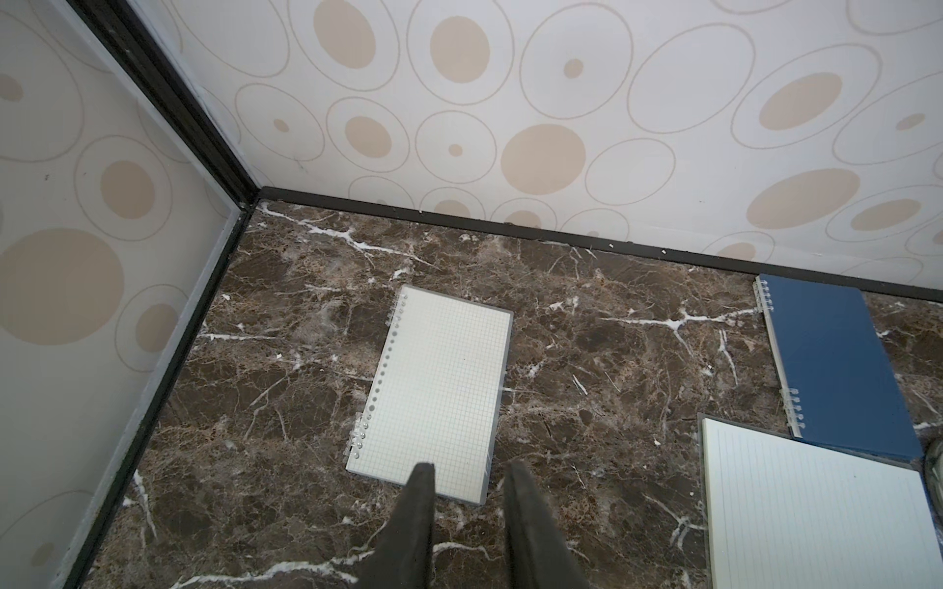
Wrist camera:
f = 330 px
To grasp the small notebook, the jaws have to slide left.
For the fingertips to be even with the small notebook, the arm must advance 23.4 centimetres.
